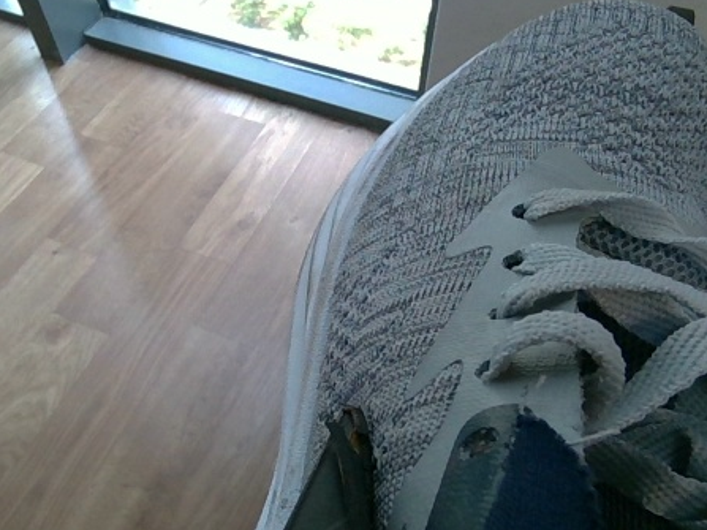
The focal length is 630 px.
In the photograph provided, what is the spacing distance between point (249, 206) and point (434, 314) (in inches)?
39.10

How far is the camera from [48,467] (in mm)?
772

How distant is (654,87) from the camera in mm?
140

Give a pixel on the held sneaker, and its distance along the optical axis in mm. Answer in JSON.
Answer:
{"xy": [517, 266], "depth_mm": 95}

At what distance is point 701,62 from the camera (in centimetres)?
14.9

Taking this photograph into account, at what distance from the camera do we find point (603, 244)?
109mm

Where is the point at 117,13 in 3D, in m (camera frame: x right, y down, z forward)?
(-0.517, -0.551, 1.367)

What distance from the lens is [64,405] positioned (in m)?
0.825

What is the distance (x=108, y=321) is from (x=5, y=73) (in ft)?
2.300

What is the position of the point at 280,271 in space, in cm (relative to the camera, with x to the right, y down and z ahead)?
(-11.5, 1.0, 98.6)

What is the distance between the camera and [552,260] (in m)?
0.094

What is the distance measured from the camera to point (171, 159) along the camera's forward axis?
3.710 feet

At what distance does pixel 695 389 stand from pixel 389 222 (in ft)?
0.194

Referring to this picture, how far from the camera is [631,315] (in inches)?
3.64

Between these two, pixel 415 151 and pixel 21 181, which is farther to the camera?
pixel 21 181

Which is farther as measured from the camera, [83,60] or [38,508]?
[83,60]

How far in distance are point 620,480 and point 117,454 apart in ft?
2.643
